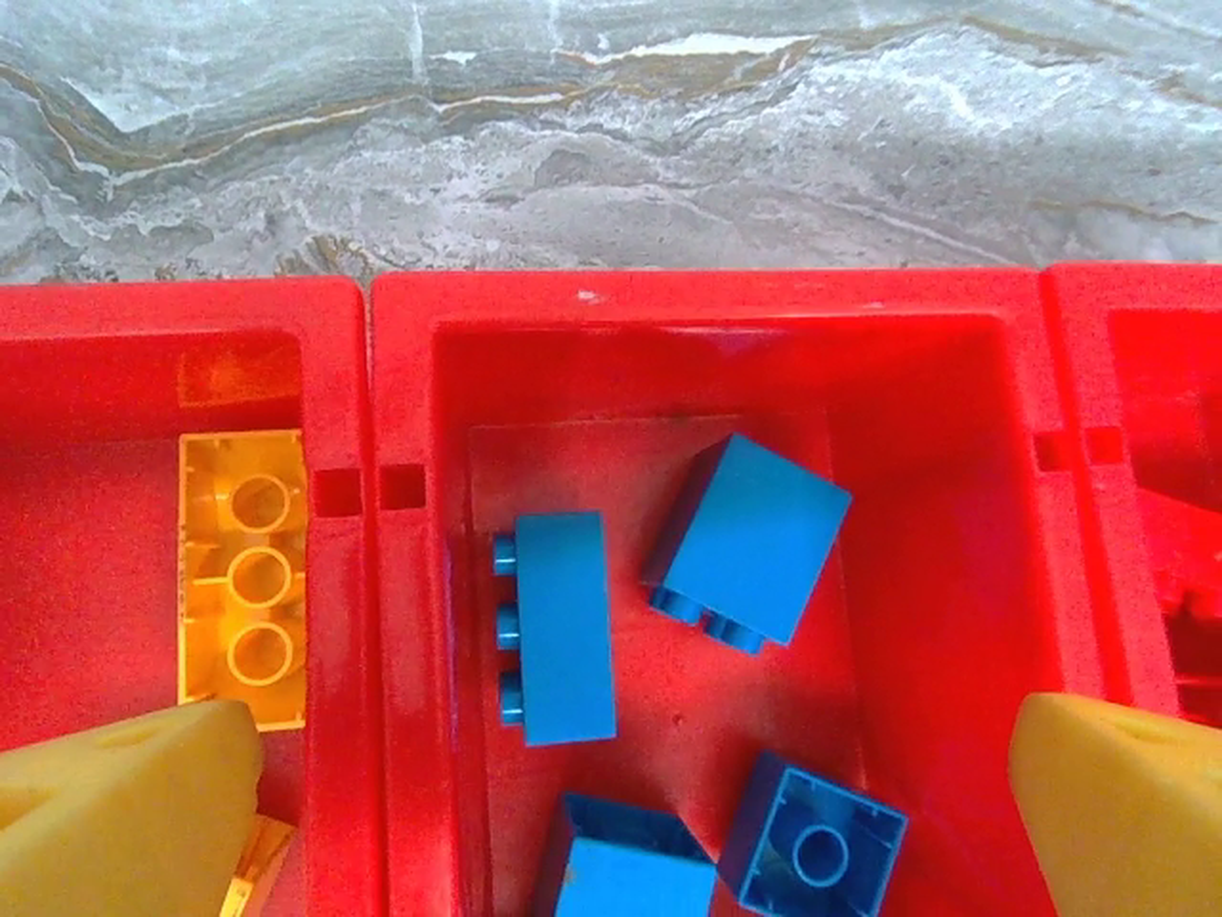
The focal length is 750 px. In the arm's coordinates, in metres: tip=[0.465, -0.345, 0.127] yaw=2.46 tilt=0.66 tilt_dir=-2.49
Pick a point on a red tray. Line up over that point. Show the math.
Red tray: pixel (401, 631)
Where the gripper would land: (576, 687)
Error right in the image ~ -0.031 m
Error up in the image ~ 0.014 m
Image right, in the arm's axes = (cos(yaw), sin(yaw)) = (cos(2.46), sin(2.46)) = (-0.777, 0.630)
Image up, in the arm's axes = (-sin(yaw), cos(yaw)) = (-0.630, -0.777)
Move = error right * image right + error up * image up = -0.031 * (-0.777, 0.630) + 0.014 * (-0.630, -0.777) = (0.015, -0.030) m
Target = tip + move = (0.465, -0.345) + (0.015, -0.030) = (0.480, -0.375) m
Distance to move = sqrt(0.015**2 + (-0.030)**2) = 0.034 m
Lined up already (within 0.02 m)? 0.034 >= 0.02, so no
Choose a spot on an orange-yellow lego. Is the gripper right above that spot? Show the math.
Orange-yellow lego: pixel (245, 583)
Where the gripper would land: (576, 687)
Error right in the image ~ -0.070 m
Error up in the image ~ 0.022 m
Image right, in the arm's axes = (cos(yaw), sin(yaw)) = (cos(2.46), sin(2.46)) = (-0.777, 0.630)
Image up, in the arm's axes = (-sin(yaw), cos(yaw)) = (-0.630, -0.777)
Move = error right * image right + error up * image up = -0.070 * (-0.777, 0.630) + 0.022 * (-0.630, -0.777) = (0.041, -0.061) m
Target = tip + move = (0.465, -0.345) + (0.041, -0.061) = (0.506, -0.406) m
Distance to move = sqrt(0.041**2 + (-0.061)**2) = 0.073 m
Lined up (within 0.02 m)? 0.073 >= 0.02, so no
